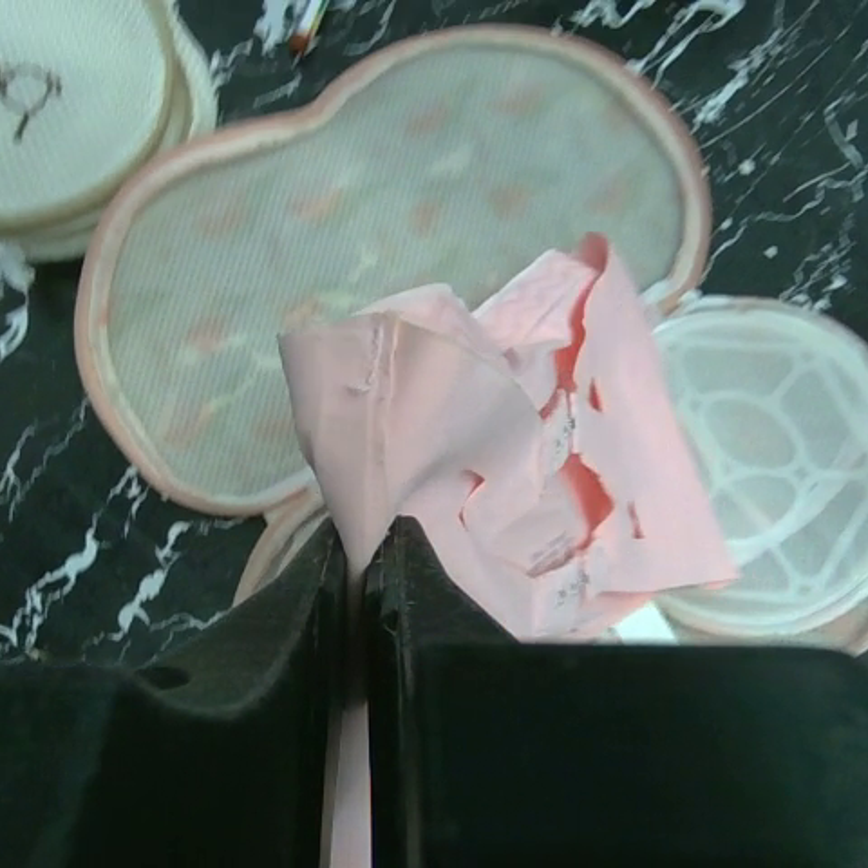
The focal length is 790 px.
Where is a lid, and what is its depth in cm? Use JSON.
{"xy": [349, 199], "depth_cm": 39.2}
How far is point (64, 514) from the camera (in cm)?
35.4
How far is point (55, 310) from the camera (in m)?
0.374
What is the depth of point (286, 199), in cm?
38.8
